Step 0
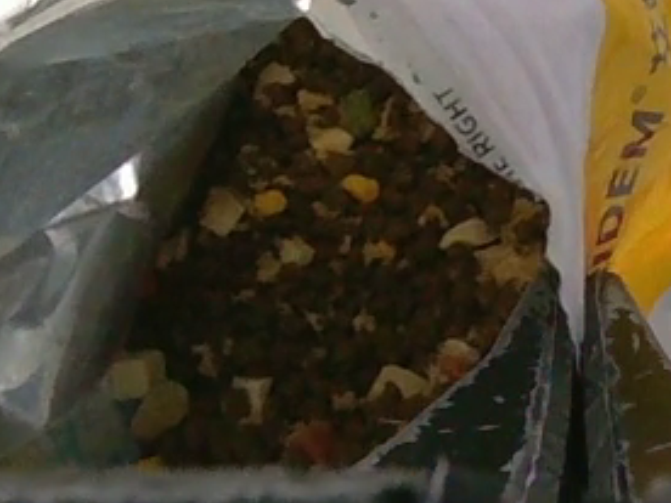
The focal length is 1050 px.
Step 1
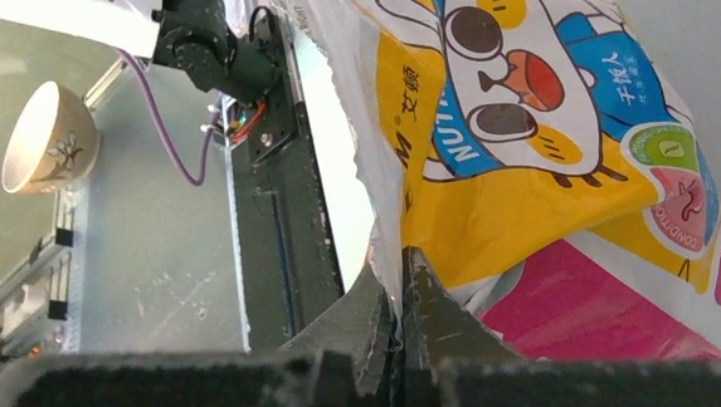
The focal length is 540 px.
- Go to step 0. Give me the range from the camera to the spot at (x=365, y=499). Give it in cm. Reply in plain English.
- About 3.6cm.
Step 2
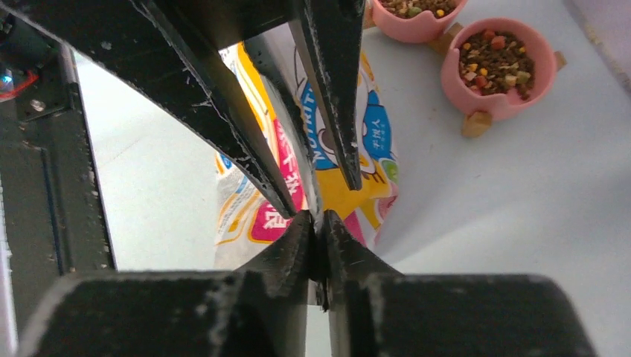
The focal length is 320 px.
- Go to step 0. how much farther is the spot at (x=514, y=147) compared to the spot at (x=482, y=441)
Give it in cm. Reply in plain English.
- Roughly 3.8cm.
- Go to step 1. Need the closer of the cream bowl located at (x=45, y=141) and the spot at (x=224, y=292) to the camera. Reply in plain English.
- It's the spot at (x=224, y=292).
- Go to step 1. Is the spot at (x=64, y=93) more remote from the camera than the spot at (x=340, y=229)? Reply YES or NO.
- YES
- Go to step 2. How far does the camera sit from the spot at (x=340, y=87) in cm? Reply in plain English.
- Depth: 10.1cm.
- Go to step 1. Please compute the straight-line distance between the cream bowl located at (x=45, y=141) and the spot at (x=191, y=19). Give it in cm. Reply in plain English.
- Estimated: 42.5cm.
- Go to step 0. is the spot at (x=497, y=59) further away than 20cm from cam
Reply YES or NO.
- NO
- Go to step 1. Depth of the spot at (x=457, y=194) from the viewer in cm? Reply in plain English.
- The spot at (x=457, y=194) sits about 15.4cm away.
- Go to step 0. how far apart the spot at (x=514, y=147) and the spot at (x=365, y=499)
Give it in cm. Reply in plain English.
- 9.3cm
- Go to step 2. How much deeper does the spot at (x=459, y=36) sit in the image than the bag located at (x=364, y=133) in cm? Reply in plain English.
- Around 12.7cm, I think.
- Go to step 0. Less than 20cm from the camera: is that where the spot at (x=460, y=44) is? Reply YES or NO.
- YES
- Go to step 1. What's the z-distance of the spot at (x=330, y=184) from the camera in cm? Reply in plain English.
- That's 53.1cm.
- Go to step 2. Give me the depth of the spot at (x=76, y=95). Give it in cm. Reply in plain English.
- The camera is 45.5cm from the spot at (x=76, y=95).
